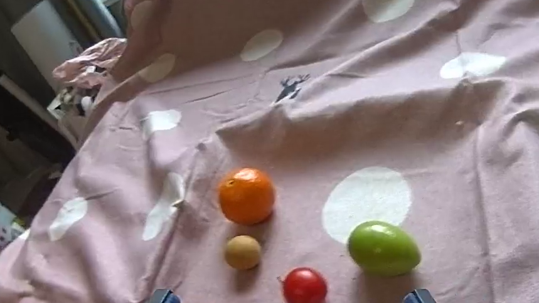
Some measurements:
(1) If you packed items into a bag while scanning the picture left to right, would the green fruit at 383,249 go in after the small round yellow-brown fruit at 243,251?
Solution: yes
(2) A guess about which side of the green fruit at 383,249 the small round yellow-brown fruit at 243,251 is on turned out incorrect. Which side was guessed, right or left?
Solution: right
